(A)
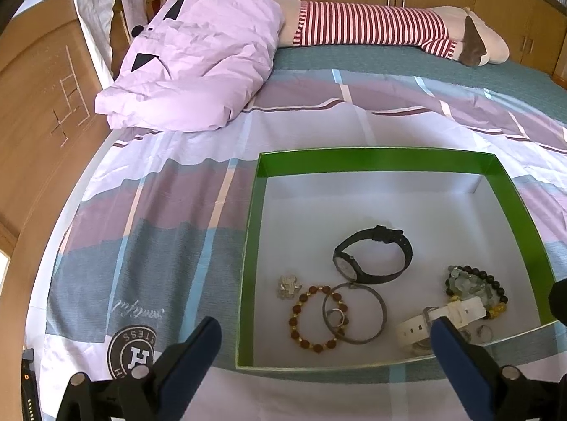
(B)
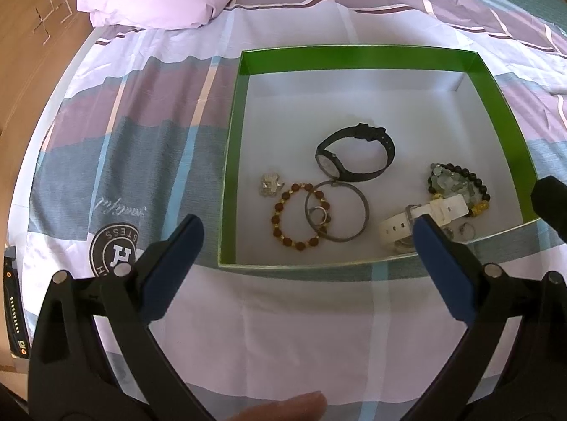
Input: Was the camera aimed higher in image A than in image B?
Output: Yes
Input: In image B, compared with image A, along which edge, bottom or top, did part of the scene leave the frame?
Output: Top
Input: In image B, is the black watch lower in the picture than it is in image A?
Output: No
